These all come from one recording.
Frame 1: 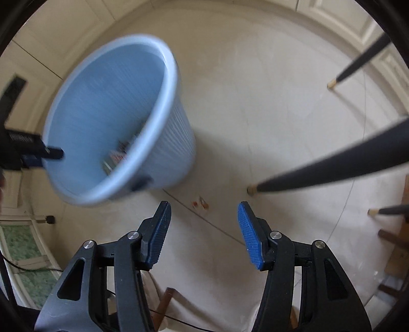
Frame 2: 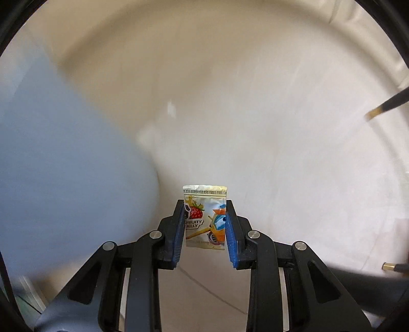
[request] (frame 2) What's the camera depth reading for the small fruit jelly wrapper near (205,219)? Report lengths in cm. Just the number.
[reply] 10.4
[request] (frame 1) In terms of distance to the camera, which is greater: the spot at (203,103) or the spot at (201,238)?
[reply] spot at (203,103)
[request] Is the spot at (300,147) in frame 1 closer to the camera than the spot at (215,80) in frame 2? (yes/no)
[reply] yes
